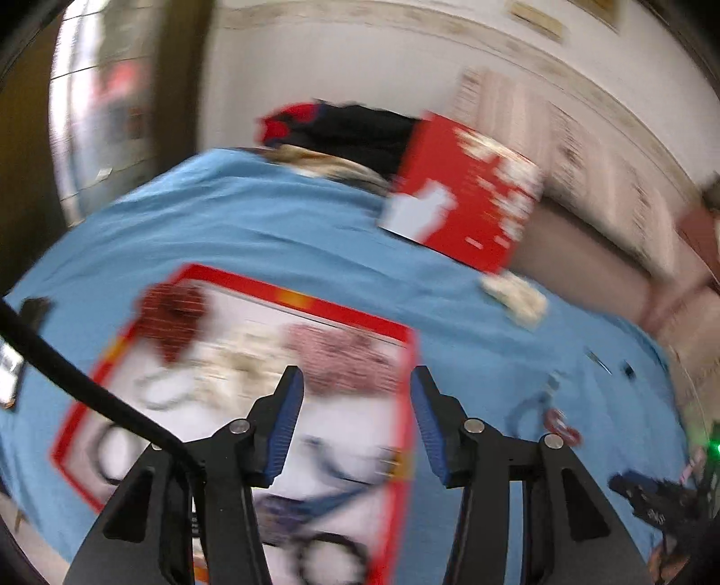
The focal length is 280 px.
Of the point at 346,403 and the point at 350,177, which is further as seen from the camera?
the point at 350,177

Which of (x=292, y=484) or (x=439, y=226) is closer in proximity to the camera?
(x=292, y=484)

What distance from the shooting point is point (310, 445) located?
19.4 cm

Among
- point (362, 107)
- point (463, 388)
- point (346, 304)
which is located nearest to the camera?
point (463, 388)

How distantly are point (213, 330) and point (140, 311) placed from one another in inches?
3.05

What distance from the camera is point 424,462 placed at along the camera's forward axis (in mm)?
209

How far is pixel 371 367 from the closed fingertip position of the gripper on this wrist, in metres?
0.11

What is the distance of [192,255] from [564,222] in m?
0.70

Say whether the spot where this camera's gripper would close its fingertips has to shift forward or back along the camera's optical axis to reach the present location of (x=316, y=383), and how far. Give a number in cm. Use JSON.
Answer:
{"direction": "forward", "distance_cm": 8.1}

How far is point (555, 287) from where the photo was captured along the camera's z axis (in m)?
0.53

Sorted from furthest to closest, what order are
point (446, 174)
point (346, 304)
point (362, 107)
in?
point (362, 107)
point (446, 174)
point (346, 304)

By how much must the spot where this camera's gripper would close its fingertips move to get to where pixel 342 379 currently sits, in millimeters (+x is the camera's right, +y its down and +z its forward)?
(-12, 28, 85)

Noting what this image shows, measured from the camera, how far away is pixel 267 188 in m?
0.47

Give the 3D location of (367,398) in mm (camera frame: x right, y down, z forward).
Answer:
(9, 87, 238)

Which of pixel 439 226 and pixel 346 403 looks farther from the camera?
pixel 439 226

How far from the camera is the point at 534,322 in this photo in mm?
391

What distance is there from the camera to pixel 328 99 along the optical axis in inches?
27.72

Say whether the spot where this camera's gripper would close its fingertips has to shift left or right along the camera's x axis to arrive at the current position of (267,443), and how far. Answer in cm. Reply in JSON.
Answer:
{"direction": "left", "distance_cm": 2.6}

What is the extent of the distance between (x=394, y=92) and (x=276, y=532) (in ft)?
3.04

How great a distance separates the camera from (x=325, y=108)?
62.5 centimetres

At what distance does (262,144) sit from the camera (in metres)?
0.73

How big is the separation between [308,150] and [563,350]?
0.67 metres

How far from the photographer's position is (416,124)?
619 mm

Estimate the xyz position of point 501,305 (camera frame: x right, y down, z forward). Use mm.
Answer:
(230, 7, 405)

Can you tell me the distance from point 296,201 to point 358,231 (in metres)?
0.13

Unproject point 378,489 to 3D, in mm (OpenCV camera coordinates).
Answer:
(16, 146, 178)

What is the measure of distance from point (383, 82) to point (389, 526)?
3.059 feet
